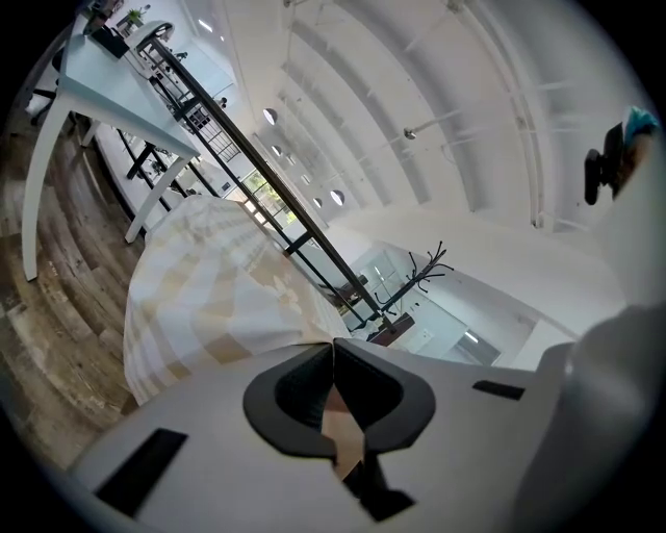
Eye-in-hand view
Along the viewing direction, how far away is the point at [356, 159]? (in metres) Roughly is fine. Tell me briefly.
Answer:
The point at [356, 159] is at a depth of 4.0 meters.
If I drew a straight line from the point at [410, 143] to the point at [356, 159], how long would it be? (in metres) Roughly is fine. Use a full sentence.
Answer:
The distance from the point at [410, 143] to the point at [356, 159] is 1.9 meters.
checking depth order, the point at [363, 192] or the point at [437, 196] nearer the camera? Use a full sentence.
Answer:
The point at [363, 192] and the point at [437, 196] differ in depth, and the closer of them is the point at [437, 196].
